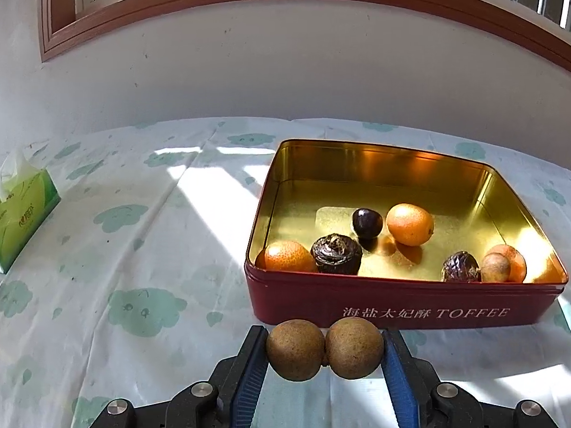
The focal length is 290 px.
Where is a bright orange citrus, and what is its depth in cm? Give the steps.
Position in the image: (286, 255)
Edges: (263, 254), (312, 256)
Apparent span = √((312 - 263)² + (256 - 254)²) = 49 px
Real span ≈ 3.1 cm
Distance = focal length · real span / apparent span = 290 · 3.1 / 49 = 18.3 cm
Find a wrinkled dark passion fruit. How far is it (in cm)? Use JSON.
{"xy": [336, 253], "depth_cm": 20.5}
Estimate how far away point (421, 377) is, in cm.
7.9
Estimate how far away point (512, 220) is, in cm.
25.1
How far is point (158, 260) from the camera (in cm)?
21.9
